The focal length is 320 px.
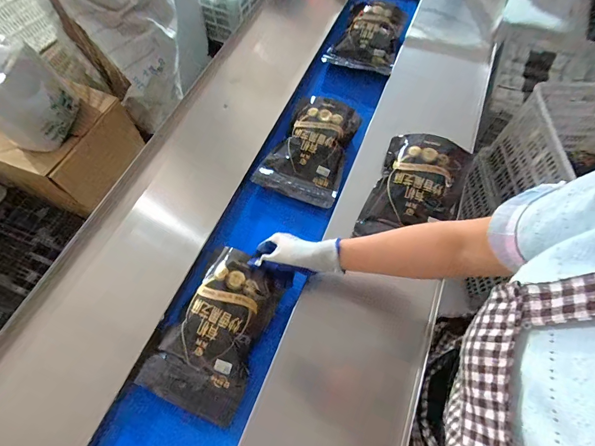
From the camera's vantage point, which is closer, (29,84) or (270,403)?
(270,403)

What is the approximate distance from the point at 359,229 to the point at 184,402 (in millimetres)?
408

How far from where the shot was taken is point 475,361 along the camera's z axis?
251mm

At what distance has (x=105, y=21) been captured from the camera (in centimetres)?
99.3

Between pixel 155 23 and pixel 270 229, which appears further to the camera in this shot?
pixel 155 23

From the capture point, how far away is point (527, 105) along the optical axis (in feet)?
3.34

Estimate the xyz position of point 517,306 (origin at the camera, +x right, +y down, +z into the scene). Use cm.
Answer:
(15.8, 6.0, 23.5)

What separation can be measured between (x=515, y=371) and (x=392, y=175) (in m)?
0.43

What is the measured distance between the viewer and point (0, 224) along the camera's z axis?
51.54 inches

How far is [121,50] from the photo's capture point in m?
1.06

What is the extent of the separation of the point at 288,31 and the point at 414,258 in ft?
4.15

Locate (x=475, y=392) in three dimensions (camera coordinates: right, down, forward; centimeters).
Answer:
(13.4, 12.7, 24.5)

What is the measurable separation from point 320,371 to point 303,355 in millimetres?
59

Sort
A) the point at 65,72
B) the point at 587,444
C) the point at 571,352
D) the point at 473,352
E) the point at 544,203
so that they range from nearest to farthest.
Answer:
1. the point at 587,444
2. the point at 571,352
3. the point at 473,352
4. the point at 544,203
5. the point at 65,72

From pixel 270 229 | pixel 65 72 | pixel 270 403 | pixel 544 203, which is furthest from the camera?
pixel 65 72

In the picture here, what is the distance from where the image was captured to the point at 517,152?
1.06 m

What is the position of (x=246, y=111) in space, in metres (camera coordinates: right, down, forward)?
(-0.162, -0.350, 1.015)

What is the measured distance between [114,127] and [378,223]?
43.68 inches

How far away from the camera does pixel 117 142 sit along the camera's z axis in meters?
1.25

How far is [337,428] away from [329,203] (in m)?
0.57

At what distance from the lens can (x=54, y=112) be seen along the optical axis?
104.8 centimetres

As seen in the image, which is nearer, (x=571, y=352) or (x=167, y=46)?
(x=571, y=352)

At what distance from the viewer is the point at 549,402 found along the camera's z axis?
200 mm
